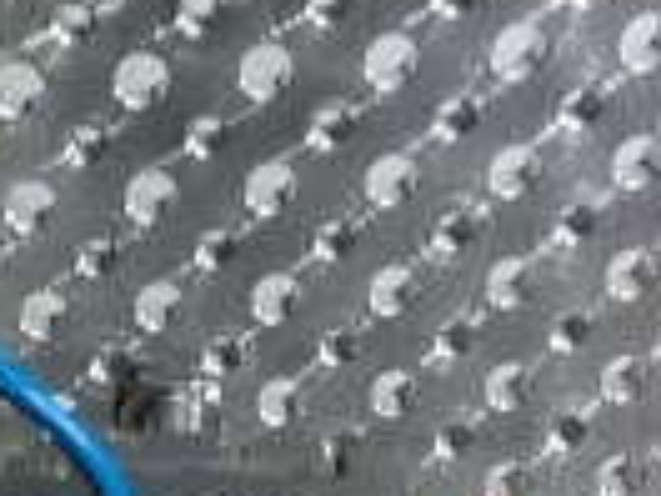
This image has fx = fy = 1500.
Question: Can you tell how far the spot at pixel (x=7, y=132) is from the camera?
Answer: ~24.2cm.

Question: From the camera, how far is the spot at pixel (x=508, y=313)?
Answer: ~26.4cm.

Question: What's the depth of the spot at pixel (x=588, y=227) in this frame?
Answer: ~26.0cm.

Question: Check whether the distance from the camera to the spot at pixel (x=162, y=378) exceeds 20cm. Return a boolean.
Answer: True

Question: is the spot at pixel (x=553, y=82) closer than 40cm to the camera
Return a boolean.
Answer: True

